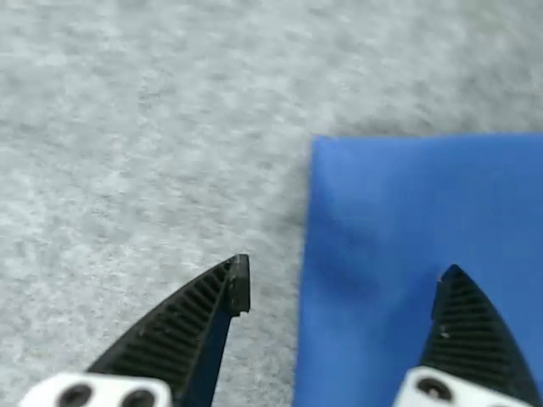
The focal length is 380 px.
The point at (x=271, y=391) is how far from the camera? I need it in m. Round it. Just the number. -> 0.18
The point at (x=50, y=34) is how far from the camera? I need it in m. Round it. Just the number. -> 0.13
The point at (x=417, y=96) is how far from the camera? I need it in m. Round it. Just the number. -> 0.14
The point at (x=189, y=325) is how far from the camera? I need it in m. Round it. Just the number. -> 0.09
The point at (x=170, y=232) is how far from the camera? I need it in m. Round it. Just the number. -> 0.15
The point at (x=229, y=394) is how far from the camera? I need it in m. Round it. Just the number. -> 0.18
